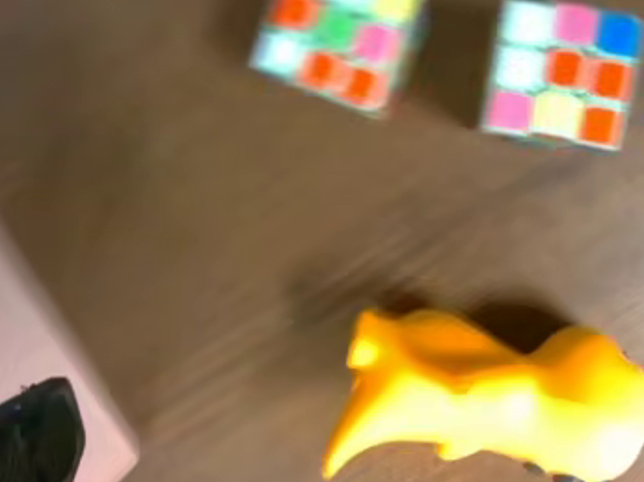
Q1. If every pixel's x were replaced by width minus x, which side would the yellow toy land on, left or right?
A1. Left.

Q2. If the yellow toy started tipping sideways toward the cube at pixel (x=343, y=25), which side of the yellow toy, right or left as the camera sees it, would need a brace?
A2. Left.

